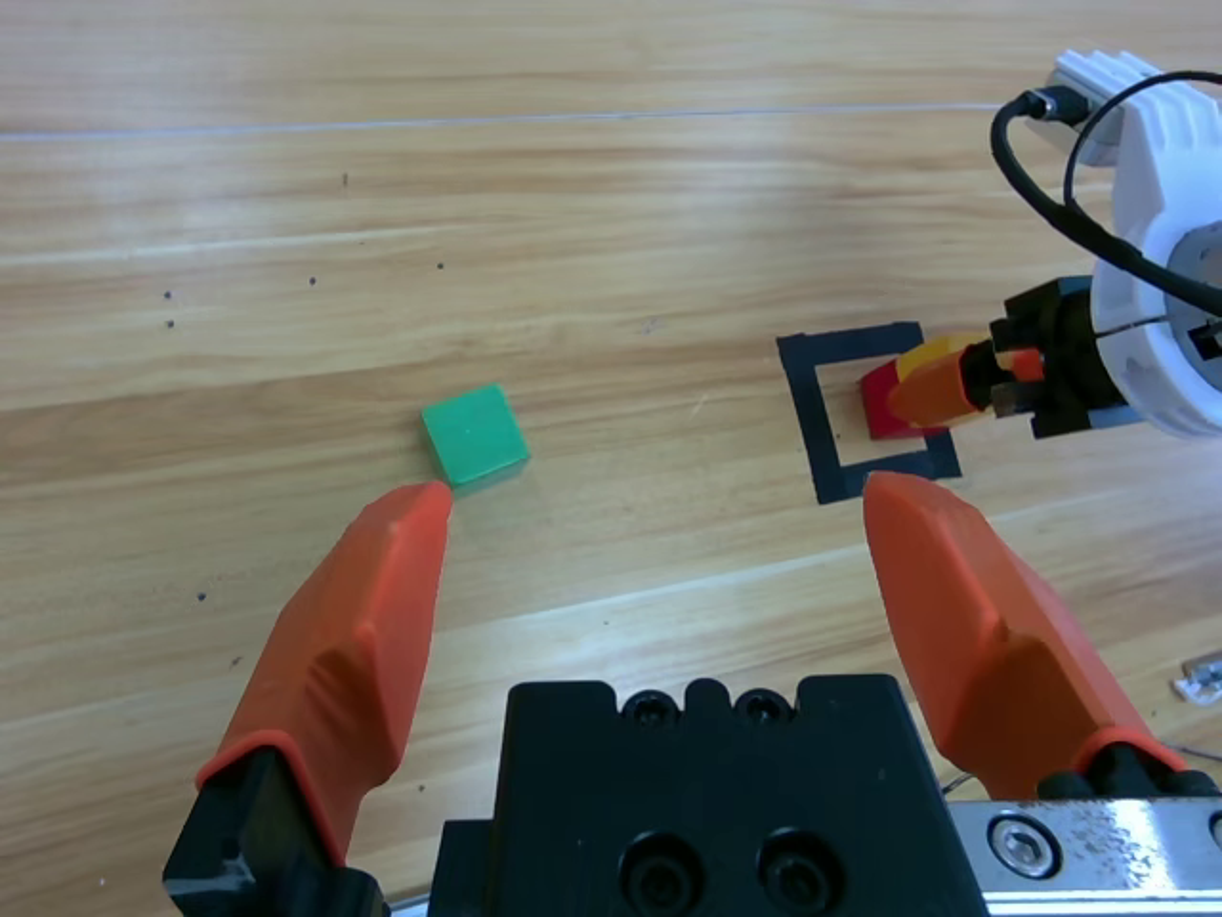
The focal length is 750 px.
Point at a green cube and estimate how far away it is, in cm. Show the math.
Pixel: (472, 436)
Opposite edges: (433, 453), (517, 422)
Size in the image = √((517 − 433)² + (453 − 422)²) = 90 px
Real size ≈ 4.2 cm
Depth = focal length × real size / size in the image = 750 × 4.2 / 90 = 35.0 cm
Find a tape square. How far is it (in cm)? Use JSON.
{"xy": [823, 428], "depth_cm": 44.5}
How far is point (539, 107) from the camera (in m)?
0.448
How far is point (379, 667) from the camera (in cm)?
9.6
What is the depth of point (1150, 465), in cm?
49.6
